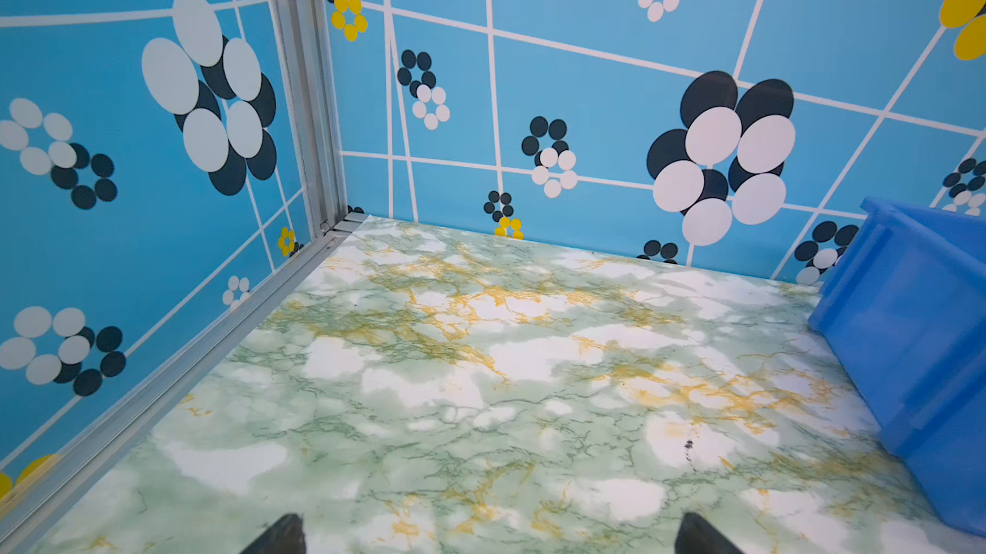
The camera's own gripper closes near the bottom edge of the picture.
What forward distance along the approach axis separates the fingertips from the bin at pixel (911, 312)?
A) 283 mm B) 174 mm
B
Based on this wrist cam shot, is the bin at pixel (911, 312) left of where the TCP is now?
A) No B) Yes
A
